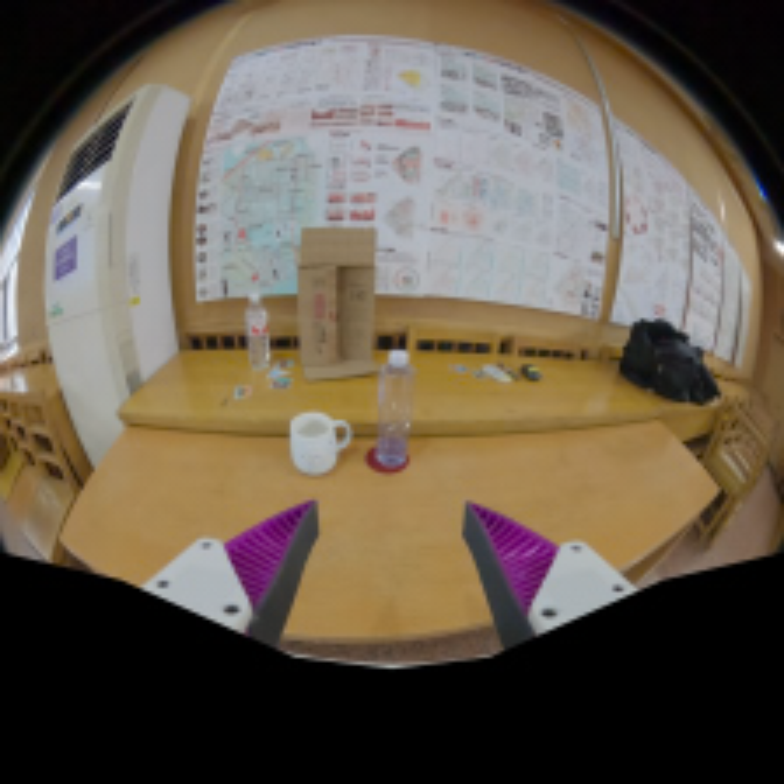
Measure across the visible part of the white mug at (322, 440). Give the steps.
Actual size ~ 10.9 cm
Endpoints: (322, 414), (322, 470)
Apparent size = 470 - 414 = 56 px
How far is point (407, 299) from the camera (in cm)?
104.8
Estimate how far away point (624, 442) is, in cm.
71.0
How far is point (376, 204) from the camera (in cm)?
87.5
